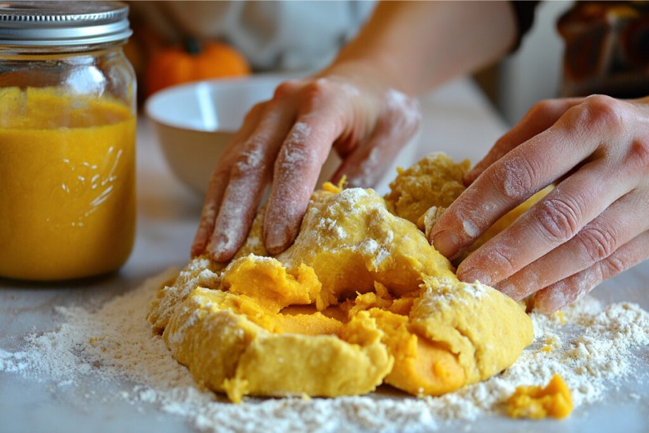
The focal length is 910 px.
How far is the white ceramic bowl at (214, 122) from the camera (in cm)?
61.3
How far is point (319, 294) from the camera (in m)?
0.354
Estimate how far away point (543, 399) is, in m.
0.330
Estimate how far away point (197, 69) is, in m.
0.789
